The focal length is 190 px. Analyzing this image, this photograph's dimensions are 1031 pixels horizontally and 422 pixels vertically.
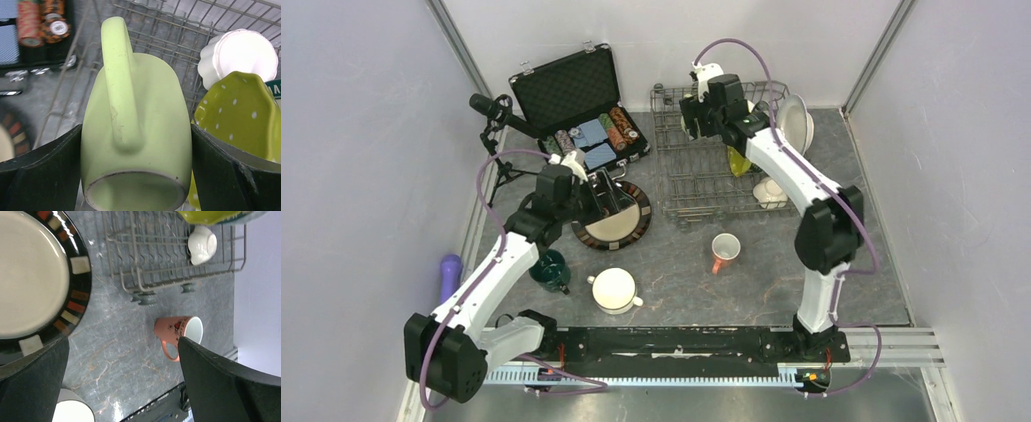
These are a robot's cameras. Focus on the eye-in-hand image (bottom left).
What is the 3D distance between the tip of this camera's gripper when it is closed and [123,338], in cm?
22.9

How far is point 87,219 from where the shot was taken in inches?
11.86

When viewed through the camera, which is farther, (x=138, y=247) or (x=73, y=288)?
(x=138, y=247)

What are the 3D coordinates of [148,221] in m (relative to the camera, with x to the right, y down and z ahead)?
(0.015, -0.198, 0.396)

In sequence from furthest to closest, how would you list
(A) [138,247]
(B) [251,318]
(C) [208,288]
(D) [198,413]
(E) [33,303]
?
1. (B) [251,318]
2. (C) [208,288]
3. (A) [138,247]
4. (E) [33,303]
5. (D) [198,413]

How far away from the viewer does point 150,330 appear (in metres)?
0.429

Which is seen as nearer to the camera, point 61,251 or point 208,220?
point 61,251

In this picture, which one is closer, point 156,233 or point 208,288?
point 156,233

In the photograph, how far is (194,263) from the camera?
510 millimetres

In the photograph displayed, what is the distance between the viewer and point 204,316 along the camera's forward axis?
0.597 meters

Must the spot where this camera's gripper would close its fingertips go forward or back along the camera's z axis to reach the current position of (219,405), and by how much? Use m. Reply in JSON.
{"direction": "back", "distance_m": 0.061}

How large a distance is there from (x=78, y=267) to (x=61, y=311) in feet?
0.229

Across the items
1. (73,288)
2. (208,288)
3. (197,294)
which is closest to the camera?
(73,288)

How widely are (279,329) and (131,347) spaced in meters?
0.594

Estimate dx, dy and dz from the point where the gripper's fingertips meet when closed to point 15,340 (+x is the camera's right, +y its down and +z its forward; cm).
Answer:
(-14.6, 1.2, 7.9)

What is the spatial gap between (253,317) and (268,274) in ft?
0.523

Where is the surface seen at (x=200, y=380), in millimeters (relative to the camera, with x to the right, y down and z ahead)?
(33, 36, 107)

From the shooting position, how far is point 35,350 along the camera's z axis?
0.238m

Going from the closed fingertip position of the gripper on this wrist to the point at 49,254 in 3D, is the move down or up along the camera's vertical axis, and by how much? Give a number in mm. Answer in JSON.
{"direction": "up", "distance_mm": 105}

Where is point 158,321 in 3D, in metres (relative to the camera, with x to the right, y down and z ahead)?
(0.040, 0.011, 0.432)

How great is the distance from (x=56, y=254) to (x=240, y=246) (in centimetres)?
69.8

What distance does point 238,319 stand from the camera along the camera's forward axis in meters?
0.786

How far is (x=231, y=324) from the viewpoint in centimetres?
75.4

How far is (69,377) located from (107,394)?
0.093m

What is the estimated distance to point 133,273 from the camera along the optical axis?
1.230ft

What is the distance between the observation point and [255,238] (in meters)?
0.703
